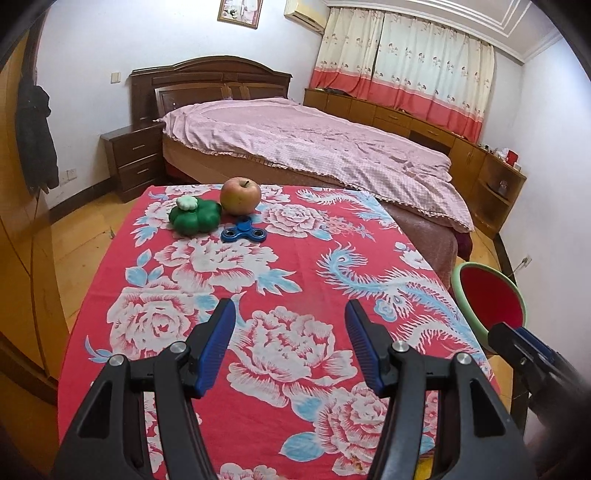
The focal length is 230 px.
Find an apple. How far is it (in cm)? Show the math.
Pixel: (241, 194)
Edge pixels: (219, 196), (261, 196)
Size in pixels = 261 − 219 = 42 px
True size ≈ 7.1 cm
Depth = focal length × true size ÷ size in pixels = 230 × 7.1 ÷ 42 = 38.9 cm
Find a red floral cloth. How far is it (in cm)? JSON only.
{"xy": [290, 407], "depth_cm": 17.5}
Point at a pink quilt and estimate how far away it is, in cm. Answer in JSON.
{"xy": [372, 154], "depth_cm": 111.9}
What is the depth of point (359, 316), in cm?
9.8
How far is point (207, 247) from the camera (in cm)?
32.7
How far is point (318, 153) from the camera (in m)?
0.935
